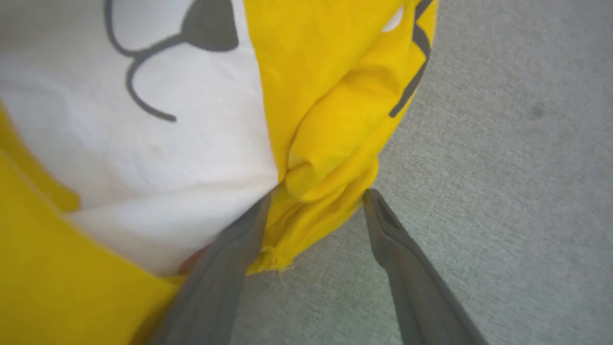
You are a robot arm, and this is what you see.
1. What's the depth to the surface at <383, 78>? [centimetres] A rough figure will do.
8 cm
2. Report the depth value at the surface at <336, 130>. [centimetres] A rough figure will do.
7 cm
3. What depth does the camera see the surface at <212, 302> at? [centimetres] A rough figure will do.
6 cm
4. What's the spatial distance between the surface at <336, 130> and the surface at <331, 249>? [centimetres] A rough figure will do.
5 cm
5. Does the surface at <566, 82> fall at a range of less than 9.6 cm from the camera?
no
